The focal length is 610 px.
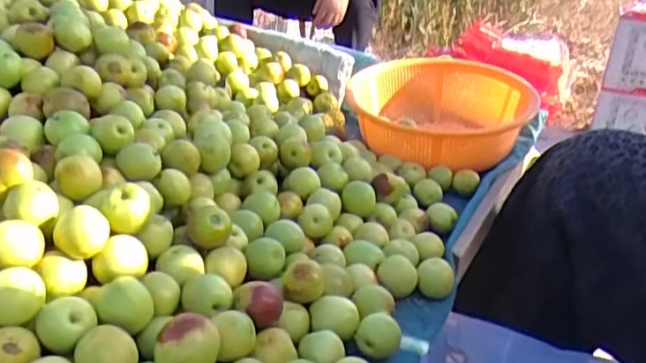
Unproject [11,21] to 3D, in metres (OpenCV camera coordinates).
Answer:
(-0.341, -0.175, 0.666)

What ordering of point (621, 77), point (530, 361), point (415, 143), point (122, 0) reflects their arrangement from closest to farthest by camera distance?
point (530, 361)
point (415, 143)
point (122, 0)
point (621, 77)

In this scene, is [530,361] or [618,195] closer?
[618,195]

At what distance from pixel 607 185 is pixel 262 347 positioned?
369mm

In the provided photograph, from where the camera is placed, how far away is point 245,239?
540mm

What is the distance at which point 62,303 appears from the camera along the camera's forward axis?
1.318 feet

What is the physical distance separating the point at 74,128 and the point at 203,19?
495 millimetres

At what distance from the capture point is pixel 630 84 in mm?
2022

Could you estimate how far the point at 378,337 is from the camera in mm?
477

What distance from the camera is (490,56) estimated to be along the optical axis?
255.7 centimetres

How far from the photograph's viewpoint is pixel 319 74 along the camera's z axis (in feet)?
3.339

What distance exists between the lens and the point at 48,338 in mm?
389

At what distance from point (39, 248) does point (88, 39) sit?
0.290 meters

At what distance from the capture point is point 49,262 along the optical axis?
0.424 metres

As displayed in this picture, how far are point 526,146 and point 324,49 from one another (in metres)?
0.370

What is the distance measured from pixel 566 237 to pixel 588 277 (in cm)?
4.8

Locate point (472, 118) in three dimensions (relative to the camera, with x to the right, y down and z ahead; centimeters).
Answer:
(24.3, -10.2, 98.7)

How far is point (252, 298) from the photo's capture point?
45.6 cm

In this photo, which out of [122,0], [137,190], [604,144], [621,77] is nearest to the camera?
[137,190]

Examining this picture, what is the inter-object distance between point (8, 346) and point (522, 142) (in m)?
0.726

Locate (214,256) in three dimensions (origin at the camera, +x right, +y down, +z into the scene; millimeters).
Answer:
(-89, 62, 499)

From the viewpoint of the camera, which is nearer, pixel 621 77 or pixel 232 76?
pixel 232 76
